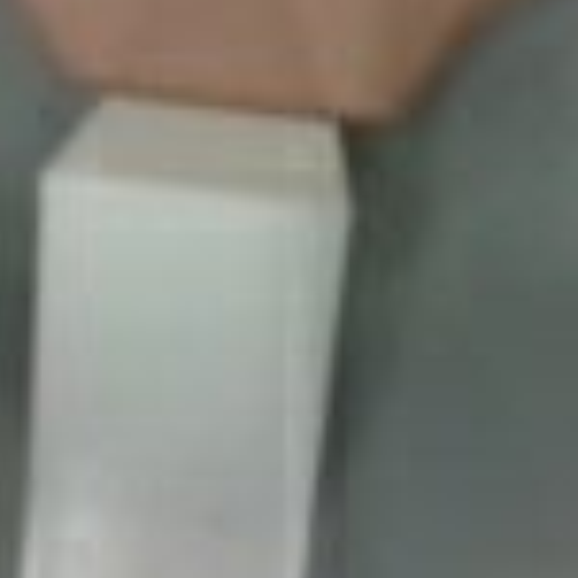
Input: What is the depth value of the surface at (134, 450)?
Output: Relative to the camera, the surface at (134, 450) sits at a depth of 77mm.
Input: what is distance of the surface at (466, 104) to the camera
Output: The image puts the surface at (466, 104) at a depth of 113mm.
Input: Who is nearer to the camera, the surface at (504, 11) or the surface at (227, 342)?
Output: When the surface at (504, 11) and the surface at (227, 342) are compared by distance to the camera, the closer is the surface at (227, 342).
Input: Please report the distance between the lens and the surface at (551, 150).
Output: From where the picture was taken, the surface at (551, 150) is about 114mm away.
Input: Estimate depth: the surface at (88, 3).
Output: The depth of the surface at (88, 3) is 93mm.
Input: Let me know the depth of the surface at (466, 289).
Output: The surface at (466, 289) sits 118mm from the camera.
